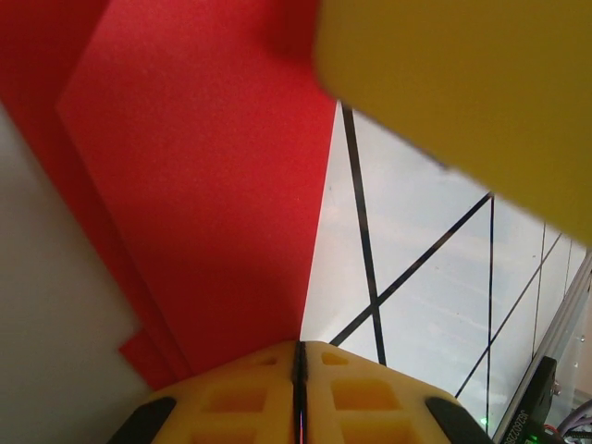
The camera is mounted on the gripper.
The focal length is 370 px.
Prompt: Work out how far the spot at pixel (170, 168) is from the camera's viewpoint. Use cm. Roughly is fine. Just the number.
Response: 6

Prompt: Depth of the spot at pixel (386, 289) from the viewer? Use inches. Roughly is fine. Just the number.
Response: 5

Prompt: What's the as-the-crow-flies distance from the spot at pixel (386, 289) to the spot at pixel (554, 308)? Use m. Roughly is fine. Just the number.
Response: 0.32

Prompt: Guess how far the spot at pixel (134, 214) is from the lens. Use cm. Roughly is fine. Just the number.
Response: 6

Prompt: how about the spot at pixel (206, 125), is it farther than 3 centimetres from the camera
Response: yes

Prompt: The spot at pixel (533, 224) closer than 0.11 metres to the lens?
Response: no

